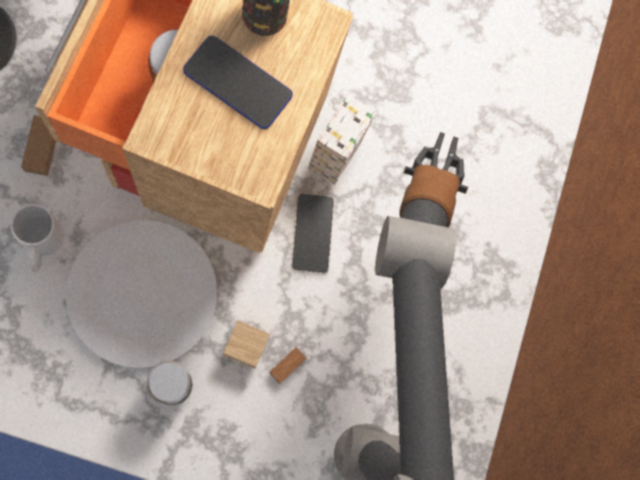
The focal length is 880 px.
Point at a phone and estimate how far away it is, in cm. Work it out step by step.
Position in the image: (312, 234)
Edge pixels: (309, 273), (316, 194)
Span in pixels = sqrt((316 - 309)^2 + (273 - 194)^2) = 79 px
True span ≈ 14.2 cm
Distance from the camera = focal length * true span / span in pixels = 880 * 14.2 / 79 = 158.2 cm
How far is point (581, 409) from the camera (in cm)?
117.7
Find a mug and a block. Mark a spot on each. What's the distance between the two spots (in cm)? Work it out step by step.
Mug: pixel (35, 230), depth ≈ 147.9 cm
Block: pixel (246, 344), depth ≈ 142.5 cm
Offset across the image ≈ 40.5 cm
Depth offset = 147.9 - 142.5 = 5.4 cm
Total distance = sqrt(offset across the image^2 + depth offset^2) = sqrt(40.5^2 + 5.4^2) = 40.9 cm
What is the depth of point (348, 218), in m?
1.548
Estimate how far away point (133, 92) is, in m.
1.376
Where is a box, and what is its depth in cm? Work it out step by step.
Position in the image: (341, 139)
Edge pixels: (325, 129), (356, 149)
Span in pixels = sqrt((356 - 325)^2 + (149 - 129)^2) = 37 px
True span ≈ 5.9 cm
Distance from the camera = focal length * true span / span in pixels = 880 * 5.9 / 37 = 140.3 cm
